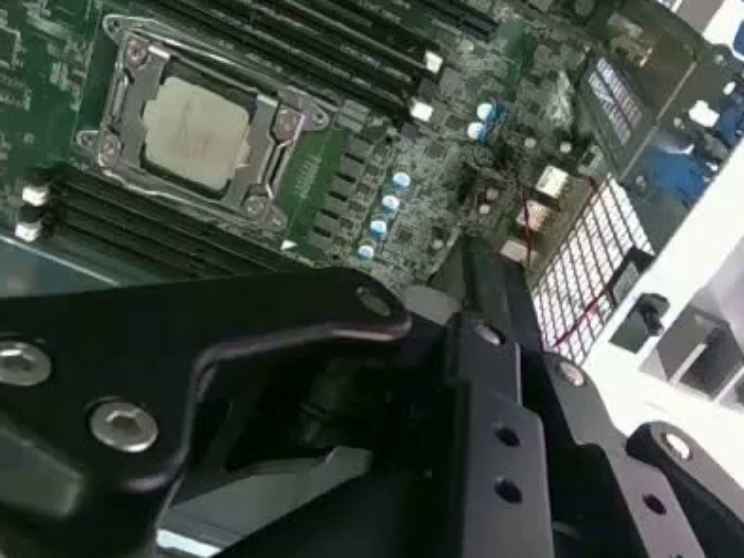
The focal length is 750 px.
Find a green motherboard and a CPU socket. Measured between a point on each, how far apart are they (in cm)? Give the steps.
Green motherboard: at (156, 72), depth ≈ 32.2 cm
CPU socket: at (201, 123), depth ≈ 33.2 cm
Gap across the image ≈ 2.6 cm
Depth gap = 33.2 - 32.2 = 1.0 cm
Straight-line distance = √(gap across the image² + depth gap²) = √(2.6² + 1.0²) = 2.8 cm
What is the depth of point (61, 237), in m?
0.368
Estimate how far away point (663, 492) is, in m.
0.100
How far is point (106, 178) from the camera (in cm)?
35.3
